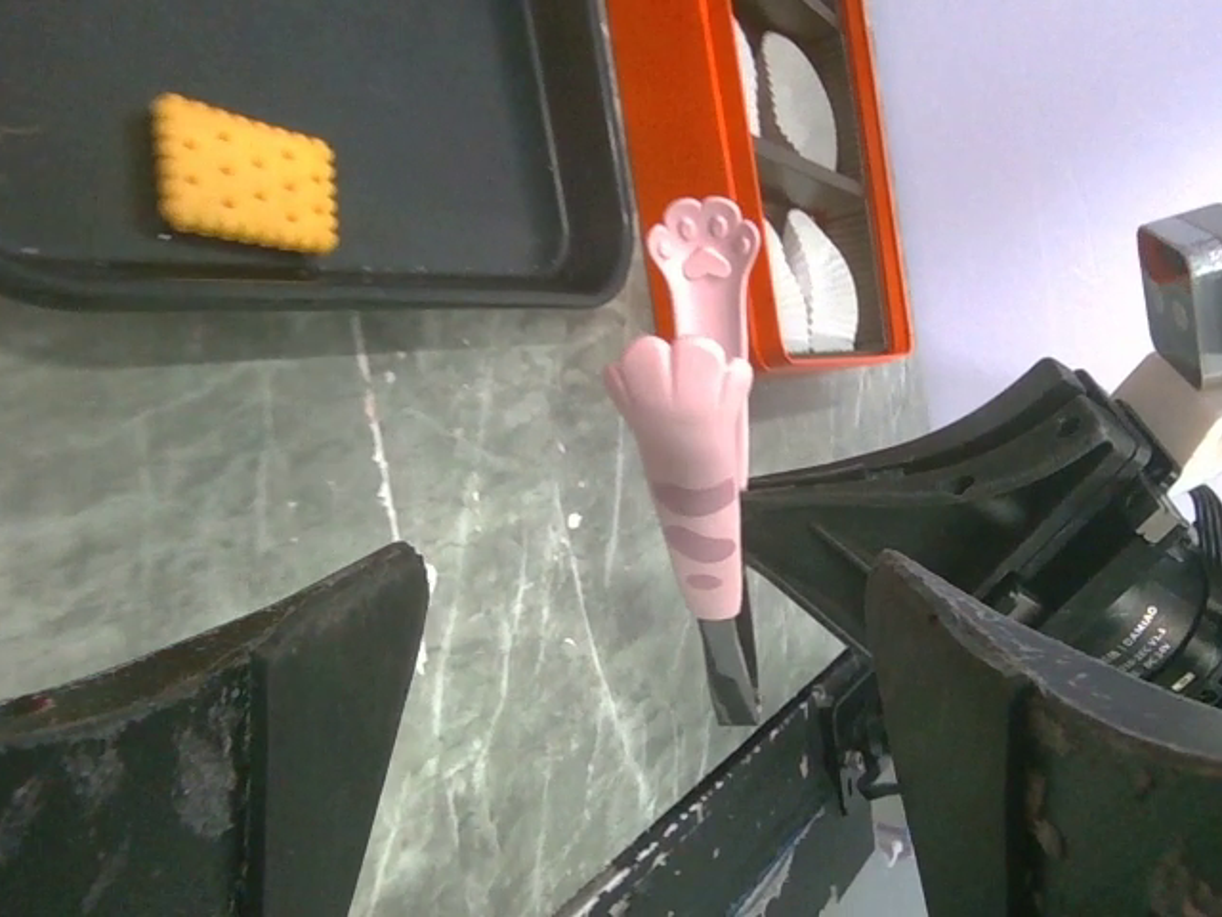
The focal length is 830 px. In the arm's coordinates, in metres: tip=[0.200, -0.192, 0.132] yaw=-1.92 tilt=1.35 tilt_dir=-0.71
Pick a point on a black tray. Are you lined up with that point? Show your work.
Black tray: pixel (455, 90)
Going straight down, the gripper lands at: (254, 591)
Error right in the image ≈ 0.043 m
Error up in the image ≈ 0.180 m
Image right, in the arm's axes = (cos(yaw), sin(yaw)) = (cos(-1.92), sin(-1.92)) = (-0.342, -0.940)
Image up, in the arm's axes = (-sin(yaw), cos(yaw)) = (0.940, -0.342)
Move = error right × image right + error up × image up = 0.043 × (-0.342, -0.940) + 0.180 × (0.940, -0.342) = (0.154, -0.102) m
Goal = tip + move = (0.200, -0.192) + (0.154, -0.102) = (0.354, -0.294) m
Length of the move = √(0.154² + (-0.102)²) = 0.185 m
Lined up (within 0.02 m)? 0.185 ≥ 0.02, so no
